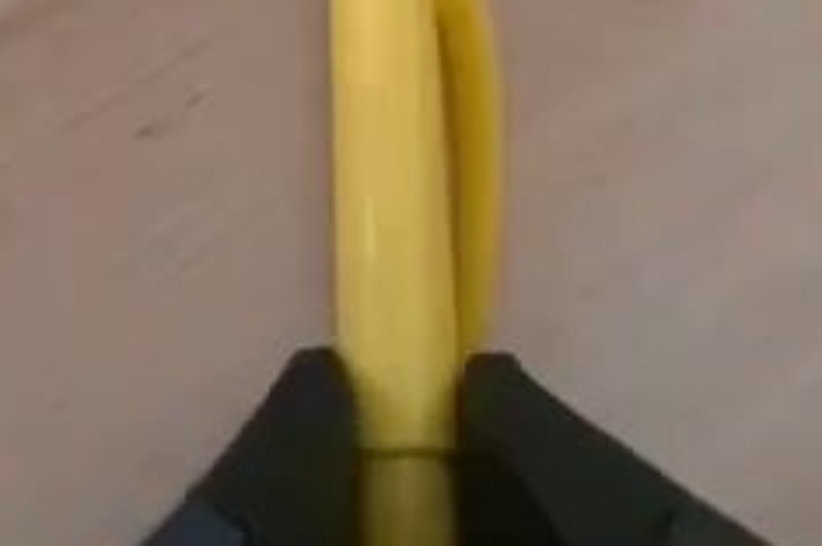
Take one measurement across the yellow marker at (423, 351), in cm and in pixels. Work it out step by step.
Real span ≈ 1.1 cm
Edges: (341, 351), (470, 351)
Apparent span = 470 − 341 = 129 px
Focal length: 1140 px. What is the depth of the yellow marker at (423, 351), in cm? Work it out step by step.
Depth = focal length × real span / apparent span = 1140 × 1.1 / 129 = 9.7 cm
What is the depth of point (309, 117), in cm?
9.8
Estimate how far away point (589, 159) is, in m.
0.10
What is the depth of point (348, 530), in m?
0.07
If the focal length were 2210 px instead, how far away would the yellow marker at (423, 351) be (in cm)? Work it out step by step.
Depth = focal length × real span / apparent span = 2210 × 1.1 / 129 = 18.8 cm
